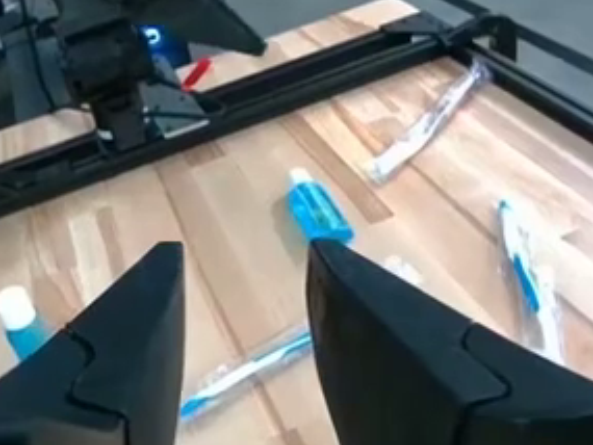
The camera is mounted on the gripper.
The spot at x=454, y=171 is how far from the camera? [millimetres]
Somewhere near 616mm.
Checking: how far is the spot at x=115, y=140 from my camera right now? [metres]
The depth is 0.668m.
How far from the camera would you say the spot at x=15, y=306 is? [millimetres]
The camera is 439mm from the spot at x=15, y=306.
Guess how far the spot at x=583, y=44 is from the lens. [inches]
It's 94.6in away.
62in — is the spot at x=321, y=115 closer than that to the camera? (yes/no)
Yes
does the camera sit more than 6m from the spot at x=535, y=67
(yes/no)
No
